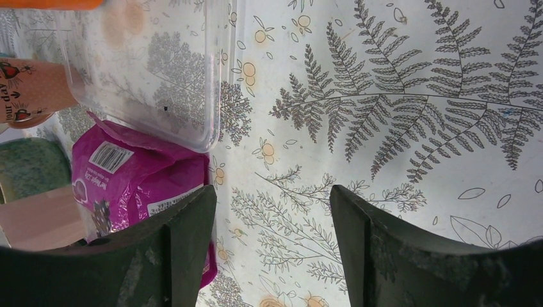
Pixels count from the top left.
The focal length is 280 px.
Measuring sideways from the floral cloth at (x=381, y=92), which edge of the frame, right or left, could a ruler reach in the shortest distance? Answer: Right
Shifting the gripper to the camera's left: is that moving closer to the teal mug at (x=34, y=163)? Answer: Yes
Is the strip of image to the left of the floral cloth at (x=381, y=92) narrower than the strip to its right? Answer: No
